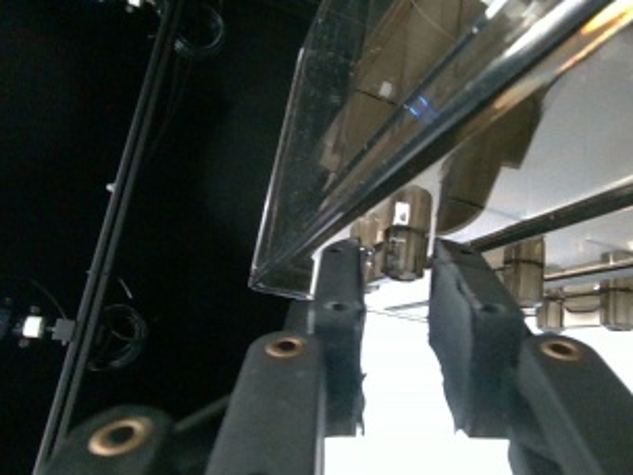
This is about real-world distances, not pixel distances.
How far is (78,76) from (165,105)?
0.212 m

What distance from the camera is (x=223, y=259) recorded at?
1227mm

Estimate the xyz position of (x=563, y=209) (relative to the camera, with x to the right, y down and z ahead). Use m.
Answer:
(0.038, -0.004, 0.067)

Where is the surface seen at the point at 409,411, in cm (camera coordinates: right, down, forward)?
(5.5, 10.2, 26.1)

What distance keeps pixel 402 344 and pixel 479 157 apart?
0.763 feet

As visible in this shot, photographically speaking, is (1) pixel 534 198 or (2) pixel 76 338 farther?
(2) pixel 76 338

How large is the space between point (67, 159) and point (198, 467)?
1.243 meters

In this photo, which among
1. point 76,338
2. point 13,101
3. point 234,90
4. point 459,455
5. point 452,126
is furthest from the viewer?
point 234,90

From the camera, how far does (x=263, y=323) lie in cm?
122.2

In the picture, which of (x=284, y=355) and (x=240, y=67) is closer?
(x=284, y=355)

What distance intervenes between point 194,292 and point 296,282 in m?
1.065

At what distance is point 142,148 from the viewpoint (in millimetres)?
1181

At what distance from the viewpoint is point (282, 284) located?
0.192 m

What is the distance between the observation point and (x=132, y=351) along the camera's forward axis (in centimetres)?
112.5

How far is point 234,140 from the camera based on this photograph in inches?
51.03

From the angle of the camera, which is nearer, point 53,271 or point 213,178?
point 53,271

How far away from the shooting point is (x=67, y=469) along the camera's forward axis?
0.052 metres

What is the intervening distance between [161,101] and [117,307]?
556 millimetres

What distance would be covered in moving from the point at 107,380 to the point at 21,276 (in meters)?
0.305

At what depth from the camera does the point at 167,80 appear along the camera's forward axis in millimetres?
1273

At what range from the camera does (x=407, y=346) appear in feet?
0.921

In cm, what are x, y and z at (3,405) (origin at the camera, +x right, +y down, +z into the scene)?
(-67.0, 36.1, 101.7)

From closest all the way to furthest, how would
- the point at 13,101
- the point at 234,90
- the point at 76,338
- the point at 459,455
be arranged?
the point at 459,455
the point at 76,338
the point at 13,101
the point at 234,90
